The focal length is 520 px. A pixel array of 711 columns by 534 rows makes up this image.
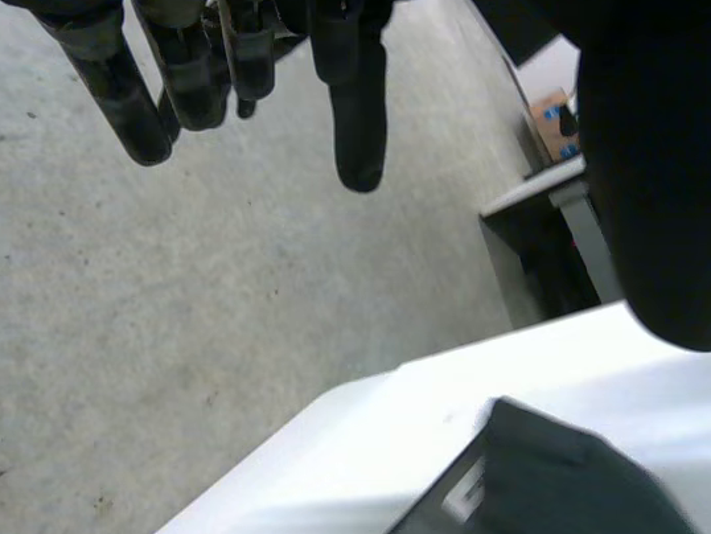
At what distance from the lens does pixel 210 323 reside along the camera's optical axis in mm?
841

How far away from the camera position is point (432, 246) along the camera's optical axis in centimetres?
145.8

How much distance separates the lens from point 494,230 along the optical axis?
1.821m

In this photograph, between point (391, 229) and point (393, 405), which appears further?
point (391, 229)

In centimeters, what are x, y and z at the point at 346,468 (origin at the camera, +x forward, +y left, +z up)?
(56.1, 1.0, -22.1)

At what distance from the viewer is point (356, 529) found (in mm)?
429

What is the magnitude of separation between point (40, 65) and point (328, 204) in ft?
1.960

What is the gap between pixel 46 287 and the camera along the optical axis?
0.672 meters

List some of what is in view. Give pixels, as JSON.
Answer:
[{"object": "garment", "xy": [559, 516]}]

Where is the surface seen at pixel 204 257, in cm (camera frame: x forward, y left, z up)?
(87.7, 25.7, 1.7)

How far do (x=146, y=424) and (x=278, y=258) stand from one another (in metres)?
0.404

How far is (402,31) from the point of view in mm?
1807

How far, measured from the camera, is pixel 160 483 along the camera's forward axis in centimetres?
69.2

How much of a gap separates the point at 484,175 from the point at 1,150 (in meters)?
1.563

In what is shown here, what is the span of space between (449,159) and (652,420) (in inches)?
56.92

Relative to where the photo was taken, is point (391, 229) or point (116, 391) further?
point (391, 229)

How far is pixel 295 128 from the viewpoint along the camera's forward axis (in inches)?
46.32
